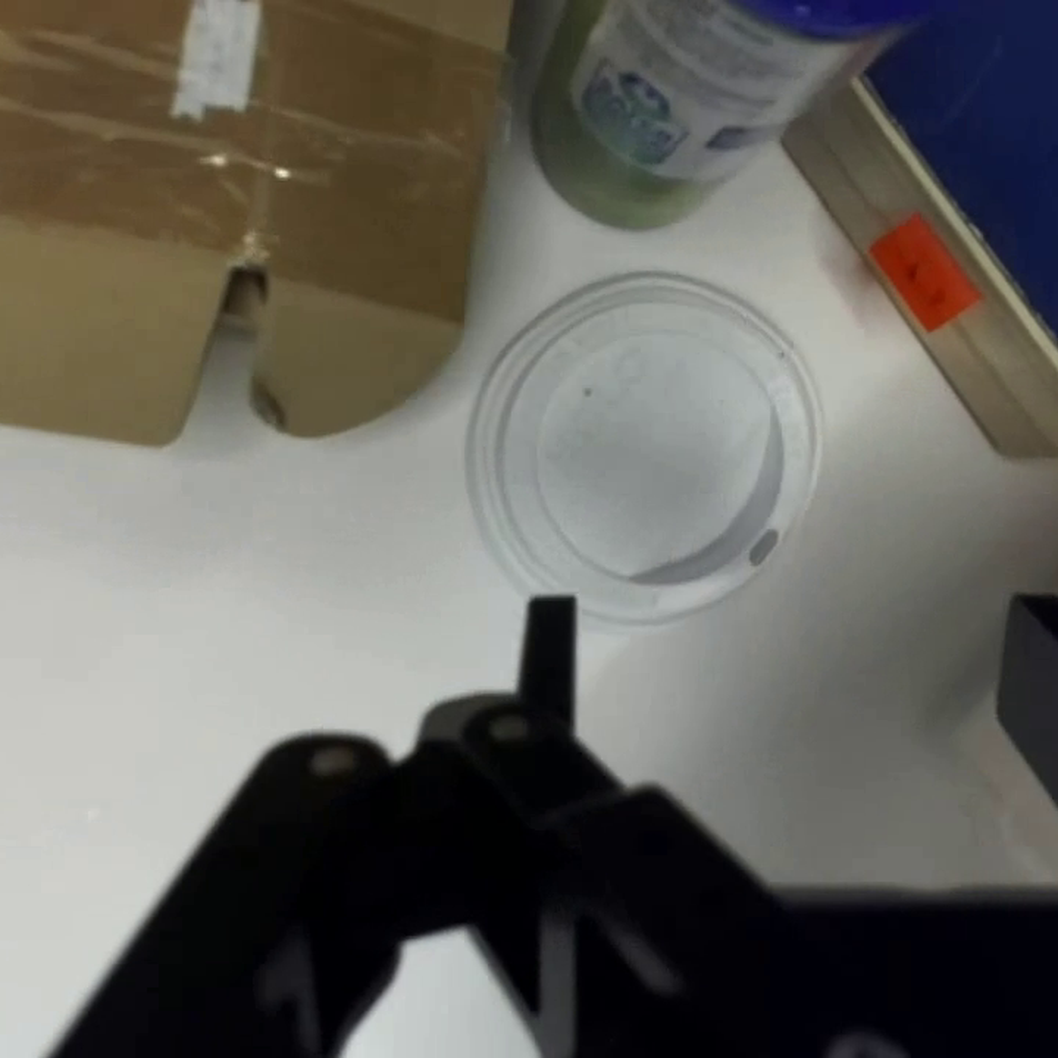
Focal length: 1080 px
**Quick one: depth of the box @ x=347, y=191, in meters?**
Roughly 0.208 meters.

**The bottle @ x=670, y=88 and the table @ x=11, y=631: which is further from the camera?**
The table.

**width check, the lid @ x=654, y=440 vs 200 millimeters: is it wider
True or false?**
False.

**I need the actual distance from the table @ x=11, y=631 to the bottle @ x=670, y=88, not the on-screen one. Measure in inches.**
Roughly 7.7 inches.

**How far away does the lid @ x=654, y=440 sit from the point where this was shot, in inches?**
Roughly 11.0 inches.

